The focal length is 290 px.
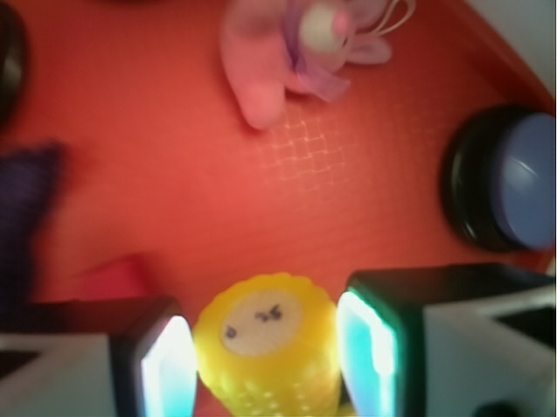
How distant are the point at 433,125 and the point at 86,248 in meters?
0.19

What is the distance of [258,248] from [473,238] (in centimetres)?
11.8

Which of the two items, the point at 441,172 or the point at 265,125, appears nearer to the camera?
the point at 265,125

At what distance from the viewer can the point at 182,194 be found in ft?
0.47

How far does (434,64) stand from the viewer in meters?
0.14

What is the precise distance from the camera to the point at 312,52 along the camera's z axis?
0.11 meters

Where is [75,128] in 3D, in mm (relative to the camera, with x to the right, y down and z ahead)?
(-91, -41, 133)

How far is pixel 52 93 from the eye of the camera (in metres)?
0.13

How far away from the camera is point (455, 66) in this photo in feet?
0.47

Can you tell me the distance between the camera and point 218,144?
0.462 feet

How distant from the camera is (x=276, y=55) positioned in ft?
0.37

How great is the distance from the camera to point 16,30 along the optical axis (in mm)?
115

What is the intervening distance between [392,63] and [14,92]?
0.19 metres

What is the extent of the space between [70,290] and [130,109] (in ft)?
0.32

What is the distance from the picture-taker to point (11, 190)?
0.408 feet

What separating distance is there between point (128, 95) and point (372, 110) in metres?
0.12

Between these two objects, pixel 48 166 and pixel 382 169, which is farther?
pixel 382 169

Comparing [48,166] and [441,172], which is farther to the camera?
[441,172]

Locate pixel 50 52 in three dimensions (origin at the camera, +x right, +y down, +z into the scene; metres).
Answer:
(-0.103, -0.077, 0.126)

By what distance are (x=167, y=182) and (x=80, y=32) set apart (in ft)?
0.27

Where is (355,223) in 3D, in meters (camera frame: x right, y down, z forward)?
(0.049, 0.006, 0.153)
